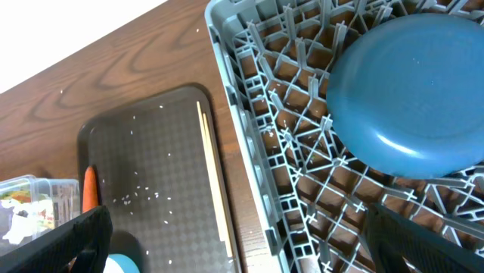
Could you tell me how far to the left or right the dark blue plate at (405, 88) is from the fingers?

Right 7.0 inches.

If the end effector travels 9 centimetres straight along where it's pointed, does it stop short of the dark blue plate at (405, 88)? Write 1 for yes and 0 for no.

1

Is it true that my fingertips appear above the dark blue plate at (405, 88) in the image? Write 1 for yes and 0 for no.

0.

